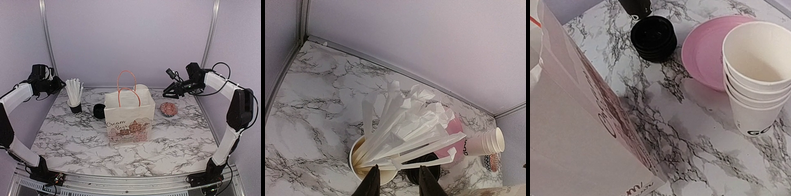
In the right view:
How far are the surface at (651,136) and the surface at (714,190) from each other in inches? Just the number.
5.5
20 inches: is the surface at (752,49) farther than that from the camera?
no
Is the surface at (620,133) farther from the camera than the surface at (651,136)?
no
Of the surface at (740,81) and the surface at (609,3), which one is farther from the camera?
surface at (609,3)
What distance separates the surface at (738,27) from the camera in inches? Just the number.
8.8
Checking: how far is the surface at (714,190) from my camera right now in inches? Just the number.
11.5
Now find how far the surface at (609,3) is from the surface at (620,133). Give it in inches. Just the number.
24.3
